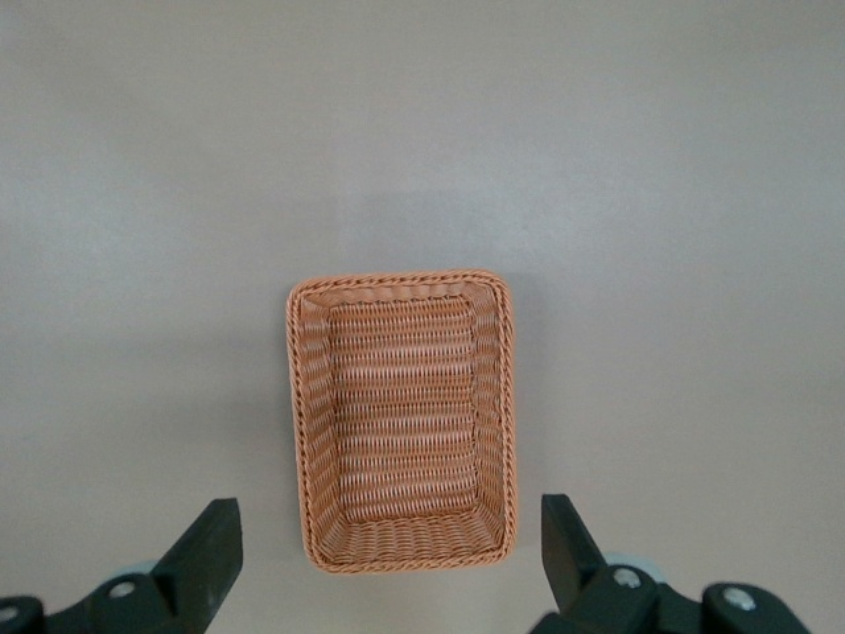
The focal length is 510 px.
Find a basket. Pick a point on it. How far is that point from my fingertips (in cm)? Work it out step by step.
Where the fingertips would meet: at (391, 505), depth ~ 16.4 cm
Basket: at (403, 355), depth ~ 61.6 cm
Ahead = object depth - fingertip depth = 61.6 - 16.4 = 45.2 cm
Right of the fingertips ~ -1.6 cm
Down from the fingertips ~ -1.5 cm
Total distance = sqrt(ahead**2 + right**2 + down**2) = sqrt(45.2**2 + (-1.6)**2 + (-1.5)**2) = 45.3 cm
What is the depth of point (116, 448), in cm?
62.3
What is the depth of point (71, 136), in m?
0.58
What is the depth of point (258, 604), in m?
0.65
